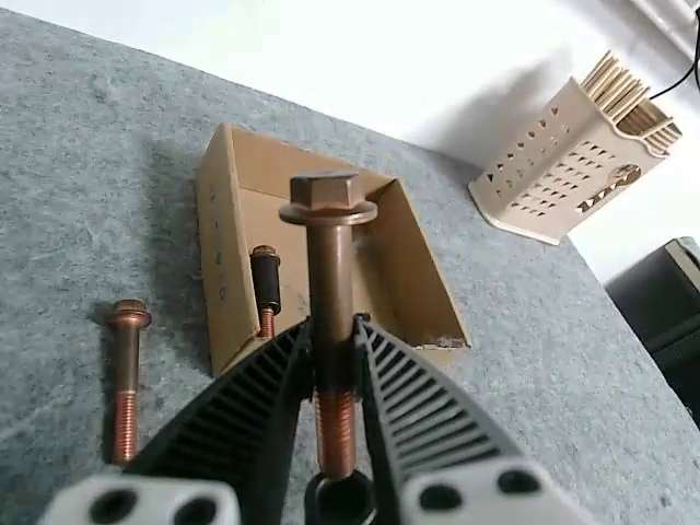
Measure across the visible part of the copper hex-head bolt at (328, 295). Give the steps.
True span ≈ 7.3 cm
Opposite edges: (328, 172), (328, 476)
Span in pixels = 476 − 172 = 304 px
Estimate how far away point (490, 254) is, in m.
0.550
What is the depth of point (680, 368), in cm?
128.9
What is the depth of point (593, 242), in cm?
102.7
